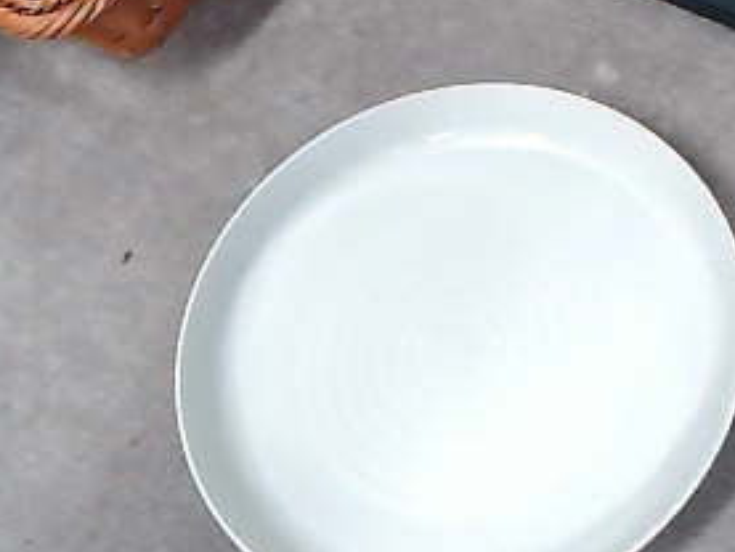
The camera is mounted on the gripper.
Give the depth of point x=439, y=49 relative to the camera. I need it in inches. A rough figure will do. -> 18 in
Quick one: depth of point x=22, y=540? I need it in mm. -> 416 mm
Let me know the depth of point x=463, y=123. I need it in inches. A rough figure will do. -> 17 in
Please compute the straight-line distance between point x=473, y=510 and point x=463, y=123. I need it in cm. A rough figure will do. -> 14 cm
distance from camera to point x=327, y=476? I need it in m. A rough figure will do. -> 0.39 m
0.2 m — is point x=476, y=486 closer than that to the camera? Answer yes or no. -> no
